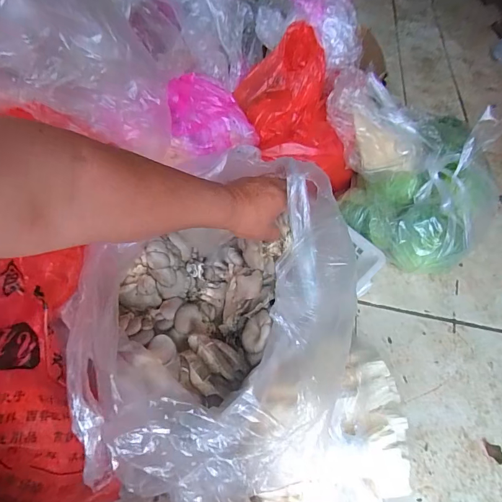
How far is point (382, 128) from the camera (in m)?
0.685
